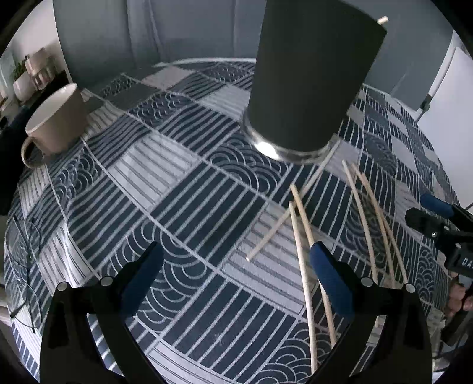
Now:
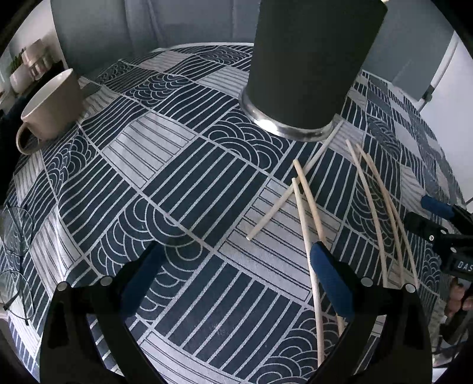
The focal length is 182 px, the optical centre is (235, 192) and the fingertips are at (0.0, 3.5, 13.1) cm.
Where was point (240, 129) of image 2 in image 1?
[241, 153]
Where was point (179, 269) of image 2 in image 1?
[185, 286]
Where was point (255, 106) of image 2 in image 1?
[255, 129]
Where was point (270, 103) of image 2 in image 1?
[270, 125]
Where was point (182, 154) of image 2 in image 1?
[186, 178]
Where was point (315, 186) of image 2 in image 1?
[310, 208]
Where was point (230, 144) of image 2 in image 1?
[231, 168]
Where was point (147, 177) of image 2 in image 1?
[153, 200]
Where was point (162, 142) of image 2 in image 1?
[166, 165]
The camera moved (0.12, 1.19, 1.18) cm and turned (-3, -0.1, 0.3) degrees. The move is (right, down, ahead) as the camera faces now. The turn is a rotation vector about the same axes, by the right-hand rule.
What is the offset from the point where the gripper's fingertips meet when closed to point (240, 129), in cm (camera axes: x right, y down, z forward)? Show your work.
Same point in image 1: (241, 153)
Lens distortion: too large to triangulate
Depth ≈ 17.1 cm
Right of the camera ≈ 0.6 cm
Down from the camera ≈ -6.2 cm
Offset = (right, down, depth) - fingertips = (0.6, -6.2, 17.1) - (0.0, 3.5, 13.1) = (0.6, -9.7, 4.0) cm
Would the fingertips close on that exact spot? no
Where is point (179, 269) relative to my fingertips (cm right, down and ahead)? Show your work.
Same point in image 1: (185, 286)
Lens distortion: too large to triangulate
Depth ≈ 11.2 cm
Right of the camera ≈ -3.7 cm
Down from the camera ≈ 5.2 cm
Offset = (right, down, depth) - fingertips = (-3.7, 5.2, 11.2) - (0.0, 3.5, 13.1) = (-3.7, 1.7, -1.9) cm
Would the fingertips close on that exact spot? maybe
